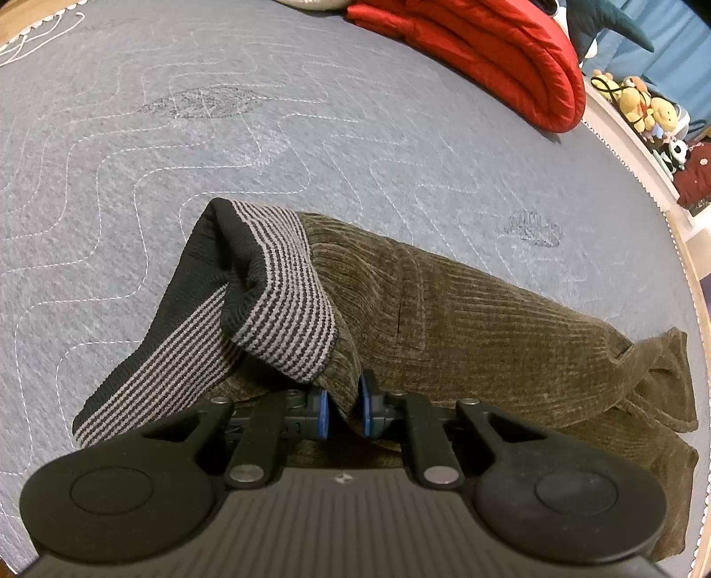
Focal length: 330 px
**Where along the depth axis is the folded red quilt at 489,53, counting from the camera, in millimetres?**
Around 532 millimetres.

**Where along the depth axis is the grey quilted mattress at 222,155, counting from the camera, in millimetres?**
Around 278 millimetres.

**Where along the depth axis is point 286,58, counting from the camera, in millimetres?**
Around 400 millimetres.

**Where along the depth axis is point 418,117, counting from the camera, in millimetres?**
Around 424 millimetres.

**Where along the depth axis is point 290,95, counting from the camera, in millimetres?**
Around 353 millimetres.

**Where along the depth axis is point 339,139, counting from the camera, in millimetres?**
Around 339 millimetres.

